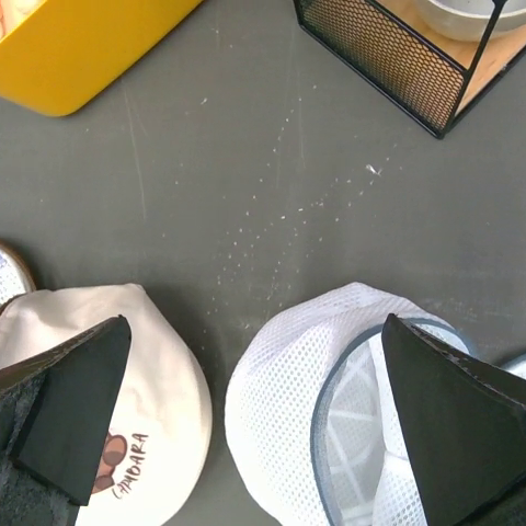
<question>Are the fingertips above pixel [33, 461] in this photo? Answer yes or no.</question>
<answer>yes</answer>
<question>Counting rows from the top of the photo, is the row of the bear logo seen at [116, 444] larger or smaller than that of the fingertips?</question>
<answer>larger</answer>
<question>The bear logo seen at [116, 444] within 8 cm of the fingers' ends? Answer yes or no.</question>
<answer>no</answer>
